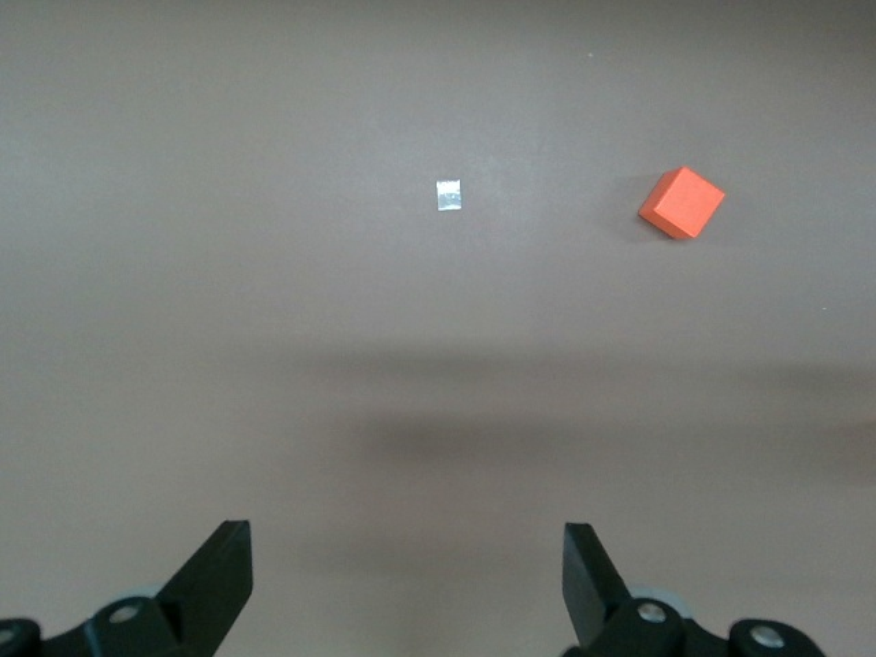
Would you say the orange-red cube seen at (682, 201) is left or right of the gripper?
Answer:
right
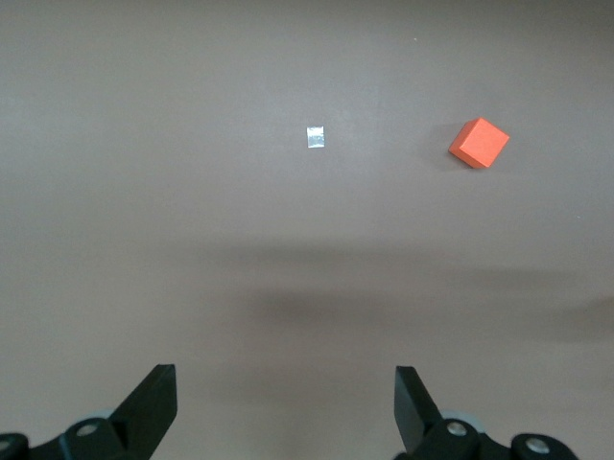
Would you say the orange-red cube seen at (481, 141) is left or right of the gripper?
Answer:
right
